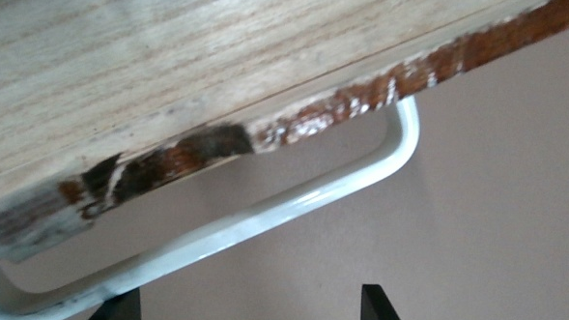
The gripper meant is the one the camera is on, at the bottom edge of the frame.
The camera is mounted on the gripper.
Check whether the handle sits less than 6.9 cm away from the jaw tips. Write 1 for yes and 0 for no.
0
